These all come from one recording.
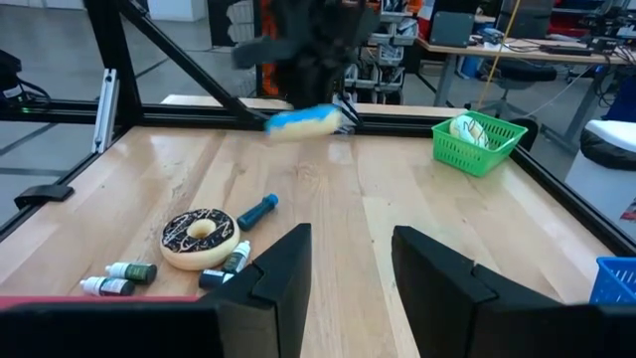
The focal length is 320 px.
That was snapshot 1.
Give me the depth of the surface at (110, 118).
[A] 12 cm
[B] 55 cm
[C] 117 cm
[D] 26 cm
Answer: B
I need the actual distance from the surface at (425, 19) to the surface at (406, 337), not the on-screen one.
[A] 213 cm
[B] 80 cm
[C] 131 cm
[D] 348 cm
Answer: A
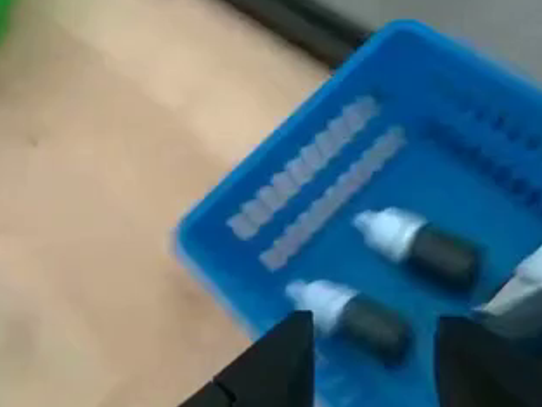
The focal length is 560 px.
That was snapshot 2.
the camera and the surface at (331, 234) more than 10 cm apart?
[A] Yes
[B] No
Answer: A
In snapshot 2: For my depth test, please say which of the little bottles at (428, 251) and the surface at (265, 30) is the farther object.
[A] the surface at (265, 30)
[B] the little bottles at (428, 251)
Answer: A
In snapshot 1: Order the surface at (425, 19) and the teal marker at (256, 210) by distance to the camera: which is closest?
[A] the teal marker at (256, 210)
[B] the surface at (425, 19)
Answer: A
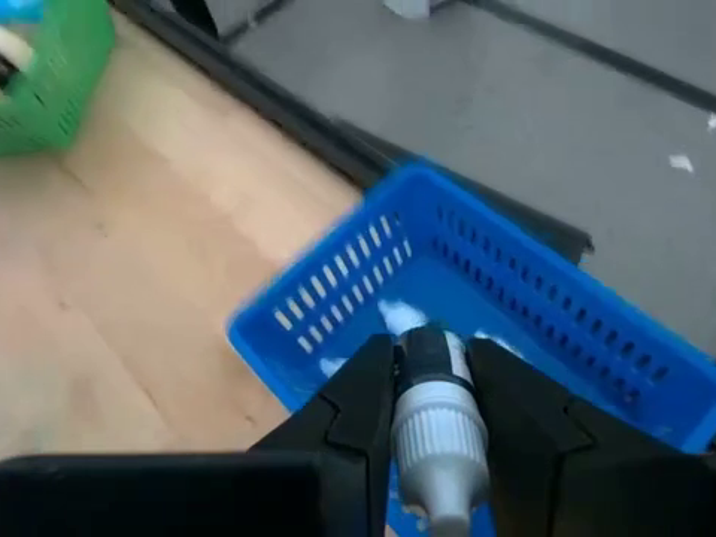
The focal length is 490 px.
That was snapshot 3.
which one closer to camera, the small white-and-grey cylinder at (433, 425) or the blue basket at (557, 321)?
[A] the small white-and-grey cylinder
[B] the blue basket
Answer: A
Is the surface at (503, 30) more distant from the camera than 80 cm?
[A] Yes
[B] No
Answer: A
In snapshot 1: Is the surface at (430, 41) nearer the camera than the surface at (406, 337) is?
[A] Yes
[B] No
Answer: B
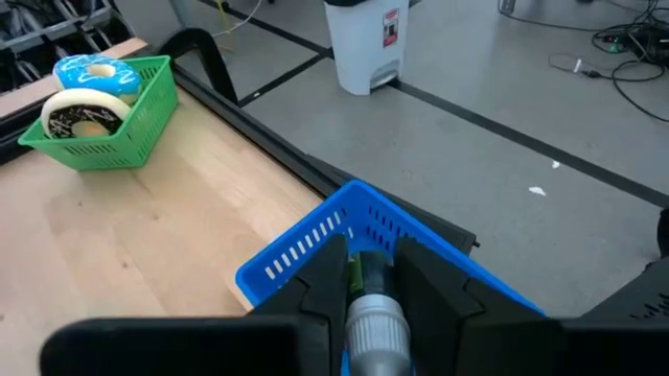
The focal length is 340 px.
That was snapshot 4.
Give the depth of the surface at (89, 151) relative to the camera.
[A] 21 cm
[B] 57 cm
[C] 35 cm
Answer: C
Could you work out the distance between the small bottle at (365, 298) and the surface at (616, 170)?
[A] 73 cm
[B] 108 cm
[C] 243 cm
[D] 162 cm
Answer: D
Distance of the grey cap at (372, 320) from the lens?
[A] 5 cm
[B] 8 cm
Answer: B
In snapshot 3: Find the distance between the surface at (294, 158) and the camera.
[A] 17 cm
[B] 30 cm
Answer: B
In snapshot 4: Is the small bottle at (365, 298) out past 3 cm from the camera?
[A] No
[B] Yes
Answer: B
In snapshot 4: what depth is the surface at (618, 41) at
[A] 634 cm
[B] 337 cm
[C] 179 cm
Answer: C
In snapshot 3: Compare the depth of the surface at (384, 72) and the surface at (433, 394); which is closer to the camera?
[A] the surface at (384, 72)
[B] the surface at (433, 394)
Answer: B
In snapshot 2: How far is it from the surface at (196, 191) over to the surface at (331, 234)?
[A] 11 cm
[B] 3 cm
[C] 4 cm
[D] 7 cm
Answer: D
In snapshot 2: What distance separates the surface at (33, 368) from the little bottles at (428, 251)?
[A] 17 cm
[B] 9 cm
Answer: A
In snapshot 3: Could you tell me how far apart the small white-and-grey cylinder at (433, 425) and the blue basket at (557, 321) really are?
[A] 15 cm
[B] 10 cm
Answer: A
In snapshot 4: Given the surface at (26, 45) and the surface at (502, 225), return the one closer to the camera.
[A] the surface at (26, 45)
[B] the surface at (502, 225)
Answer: B
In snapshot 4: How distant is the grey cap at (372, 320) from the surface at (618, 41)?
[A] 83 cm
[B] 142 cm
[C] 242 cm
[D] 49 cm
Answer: C
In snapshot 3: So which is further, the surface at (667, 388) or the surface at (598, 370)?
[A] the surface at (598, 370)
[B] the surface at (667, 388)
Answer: A
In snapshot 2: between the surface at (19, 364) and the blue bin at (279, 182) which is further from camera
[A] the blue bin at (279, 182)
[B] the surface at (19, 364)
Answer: B
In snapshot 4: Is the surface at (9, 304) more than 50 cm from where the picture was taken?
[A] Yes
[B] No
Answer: B
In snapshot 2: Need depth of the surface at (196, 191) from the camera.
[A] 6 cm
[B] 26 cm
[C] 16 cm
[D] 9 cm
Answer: B
